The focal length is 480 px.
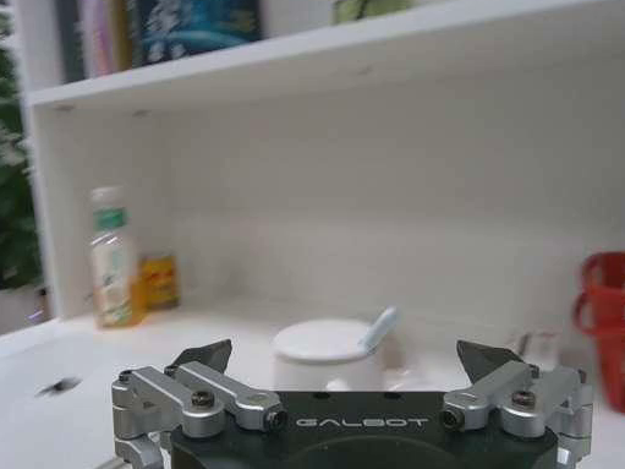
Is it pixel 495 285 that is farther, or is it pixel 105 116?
pixel 105 116

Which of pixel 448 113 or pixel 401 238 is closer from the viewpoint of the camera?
pixel 448 113

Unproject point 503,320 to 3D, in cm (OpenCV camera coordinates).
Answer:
(24.7, 11.1, 61.1)

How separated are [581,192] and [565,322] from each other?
0.157m

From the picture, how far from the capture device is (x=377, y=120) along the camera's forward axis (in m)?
0.674

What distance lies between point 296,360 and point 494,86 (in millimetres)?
421

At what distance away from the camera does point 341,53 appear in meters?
0.456

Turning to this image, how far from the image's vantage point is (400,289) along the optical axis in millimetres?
694

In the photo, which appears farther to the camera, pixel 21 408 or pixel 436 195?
pixel 436 195

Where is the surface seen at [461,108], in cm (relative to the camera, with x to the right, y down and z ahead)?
(18.9, -15.9, 60.3)

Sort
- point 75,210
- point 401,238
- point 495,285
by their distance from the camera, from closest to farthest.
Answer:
point 495,285 < point 401,238 < point 75,210

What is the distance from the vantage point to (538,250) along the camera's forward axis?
0.575 meters

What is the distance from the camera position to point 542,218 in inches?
22.33

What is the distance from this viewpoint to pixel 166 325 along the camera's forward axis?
0.692 m

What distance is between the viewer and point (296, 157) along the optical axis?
2.510 ft

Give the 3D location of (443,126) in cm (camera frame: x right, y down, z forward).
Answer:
(17.0, -14.0, 62.0)

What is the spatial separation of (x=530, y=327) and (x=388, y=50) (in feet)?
1.250

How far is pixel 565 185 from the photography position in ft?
1.794

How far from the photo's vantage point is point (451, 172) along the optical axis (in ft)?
2.043

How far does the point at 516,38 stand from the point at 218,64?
0.295 metres

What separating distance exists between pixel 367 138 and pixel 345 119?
4.7 cm

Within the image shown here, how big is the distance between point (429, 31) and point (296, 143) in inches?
15.62

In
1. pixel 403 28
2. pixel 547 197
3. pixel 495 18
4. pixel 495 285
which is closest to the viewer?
pixel 495 18
